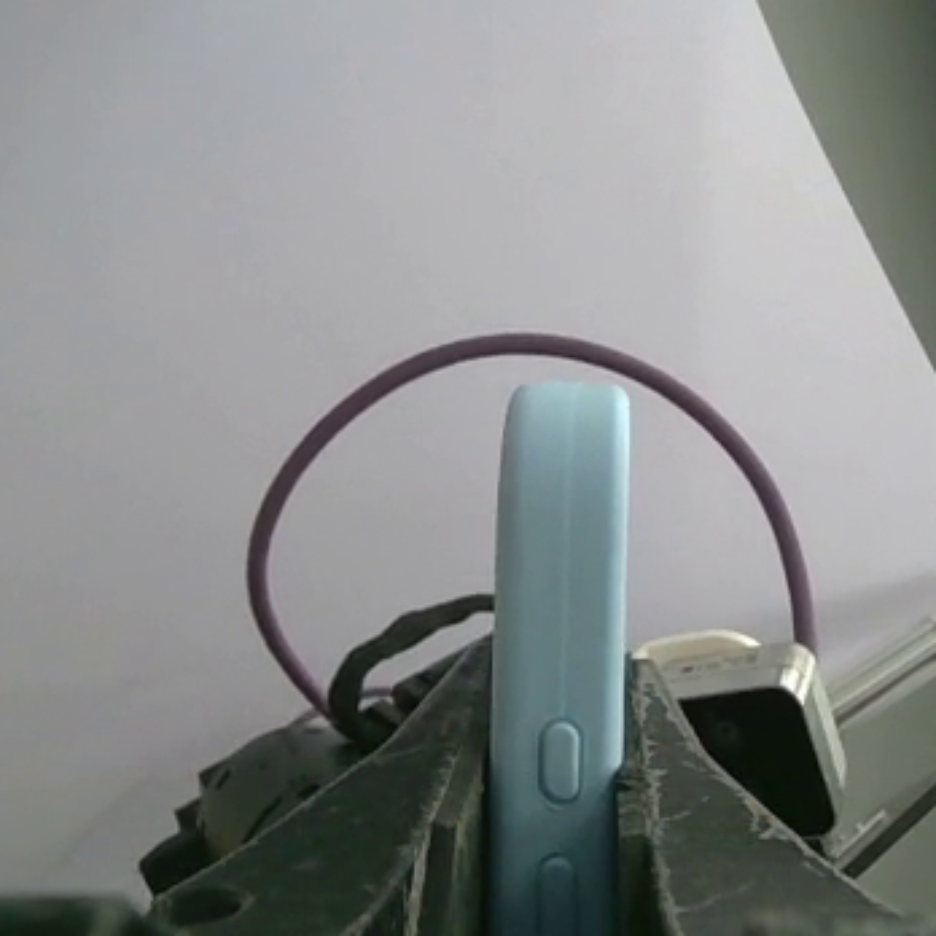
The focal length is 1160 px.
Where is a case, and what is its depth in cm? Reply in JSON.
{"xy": [563, 525], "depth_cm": 10.7}
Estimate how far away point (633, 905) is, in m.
0.085
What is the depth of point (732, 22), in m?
0.840
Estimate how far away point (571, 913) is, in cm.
9.8
